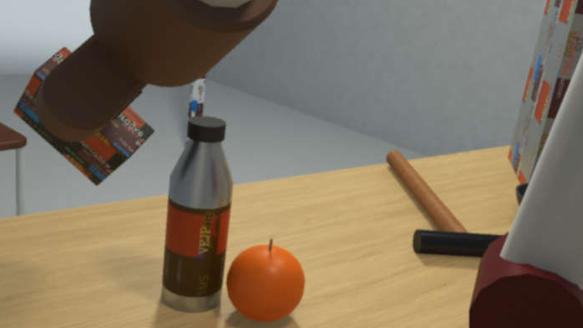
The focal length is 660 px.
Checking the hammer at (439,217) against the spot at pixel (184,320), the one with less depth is the spot at pixel (184,320).
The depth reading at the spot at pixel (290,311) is 0.543 meters.
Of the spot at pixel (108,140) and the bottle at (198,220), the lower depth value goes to the spot at pixel (108,140).
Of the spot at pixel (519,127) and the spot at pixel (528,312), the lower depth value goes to the spot at pixel (528,312).
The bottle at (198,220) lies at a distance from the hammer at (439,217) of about 0.353 meters.
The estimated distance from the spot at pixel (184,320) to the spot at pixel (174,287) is 0.028 meters.
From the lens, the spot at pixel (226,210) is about 0.538 meters away.
